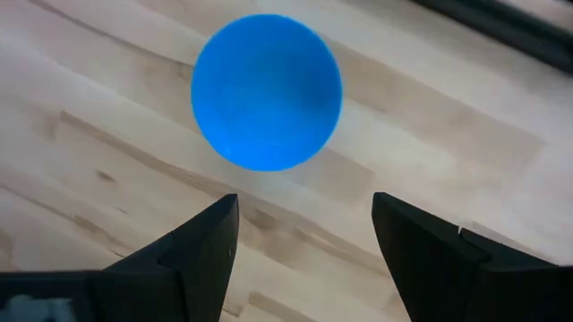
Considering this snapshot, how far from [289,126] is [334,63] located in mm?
75

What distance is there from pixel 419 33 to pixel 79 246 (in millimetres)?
427

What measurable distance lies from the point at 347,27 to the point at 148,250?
244 millimetres

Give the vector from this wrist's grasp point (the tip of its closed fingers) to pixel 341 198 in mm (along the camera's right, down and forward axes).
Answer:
(44, 19, 173)

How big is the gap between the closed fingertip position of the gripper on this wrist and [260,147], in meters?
0.163

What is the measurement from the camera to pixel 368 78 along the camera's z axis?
10.06 inches

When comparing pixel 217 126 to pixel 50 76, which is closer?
pixel 217 126

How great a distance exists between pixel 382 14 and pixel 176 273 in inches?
10.10

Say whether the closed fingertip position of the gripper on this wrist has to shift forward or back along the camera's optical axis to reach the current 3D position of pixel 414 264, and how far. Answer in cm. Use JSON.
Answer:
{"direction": "back", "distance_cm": 3.0}

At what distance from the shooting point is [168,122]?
0.972 feet

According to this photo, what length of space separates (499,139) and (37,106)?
18.14 inches

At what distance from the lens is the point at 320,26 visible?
0.833 ft

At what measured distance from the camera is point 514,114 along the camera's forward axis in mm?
242

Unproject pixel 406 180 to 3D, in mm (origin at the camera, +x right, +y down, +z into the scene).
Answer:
(112, 19, 268)

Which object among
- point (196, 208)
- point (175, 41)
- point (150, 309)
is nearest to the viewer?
point (150, 309)

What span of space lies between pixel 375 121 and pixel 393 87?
0.107ft

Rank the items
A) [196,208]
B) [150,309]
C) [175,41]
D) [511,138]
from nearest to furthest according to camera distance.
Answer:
[150,309] → [511,138] → [175,41] → [196,208]

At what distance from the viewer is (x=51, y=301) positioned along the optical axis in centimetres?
3.4

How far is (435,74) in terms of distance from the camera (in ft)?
0.806

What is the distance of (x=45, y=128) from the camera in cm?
31.8

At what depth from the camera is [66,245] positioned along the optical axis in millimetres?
347

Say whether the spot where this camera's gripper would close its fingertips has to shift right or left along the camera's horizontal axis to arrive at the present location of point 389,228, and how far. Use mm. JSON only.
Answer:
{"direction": "right", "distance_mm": 23}

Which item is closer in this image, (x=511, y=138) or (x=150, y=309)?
(x=150, y=309)

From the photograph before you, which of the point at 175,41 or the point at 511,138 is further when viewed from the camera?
the point at 175,41

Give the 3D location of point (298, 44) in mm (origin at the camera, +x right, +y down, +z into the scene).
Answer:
(11, -90, 228)

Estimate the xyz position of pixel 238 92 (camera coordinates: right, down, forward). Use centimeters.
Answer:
(-4.3, -6.1, 26.9)

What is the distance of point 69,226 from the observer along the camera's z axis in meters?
0.340
